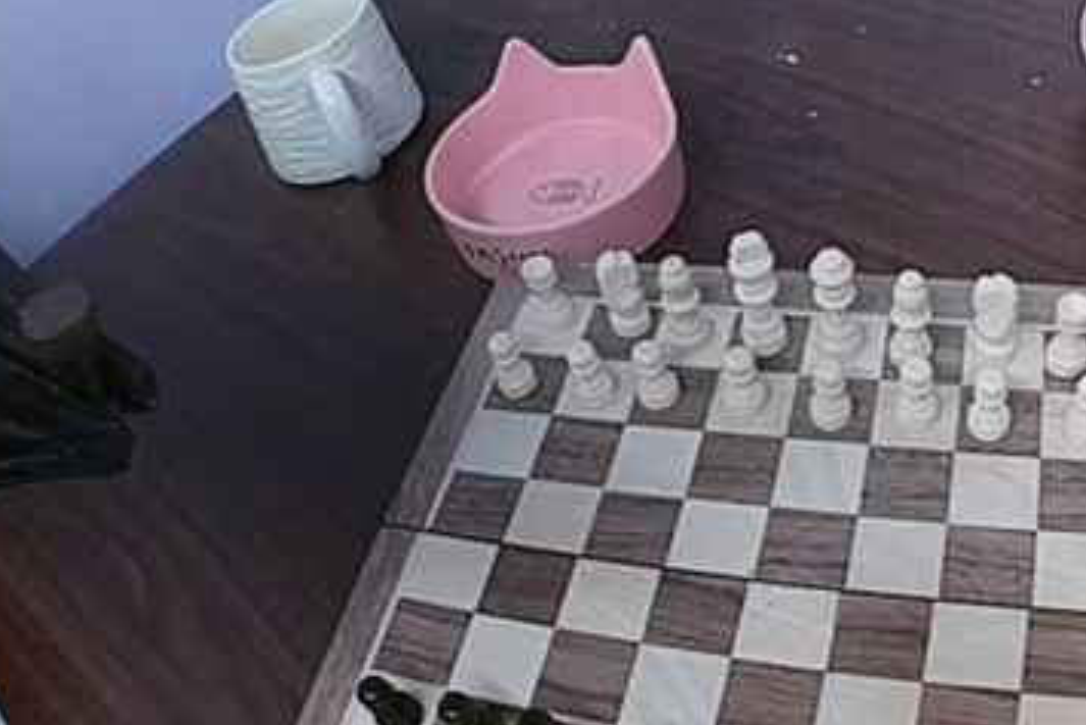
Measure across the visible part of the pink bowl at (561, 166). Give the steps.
Real size ≈ 12.6 cm
Opposite edges: (426, 170), (673, 128)
Size in the image = √((673 − 426)² + (170 − 128)²) = 251 px
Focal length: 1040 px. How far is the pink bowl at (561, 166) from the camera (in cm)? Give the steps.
Depth = focal length × real size / size in the image = 1040 × 12.6 / 251 = 52.2 cm
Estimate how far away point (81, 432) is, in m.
0.201
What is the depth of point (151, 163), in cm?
65.2
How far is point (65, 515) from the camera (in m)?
0.449
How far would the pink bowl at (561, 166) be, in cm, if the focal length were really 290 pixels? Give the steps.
Depth = focal length × real size / size in the image = 290 × 12.6 / 251 = 14.6 cm
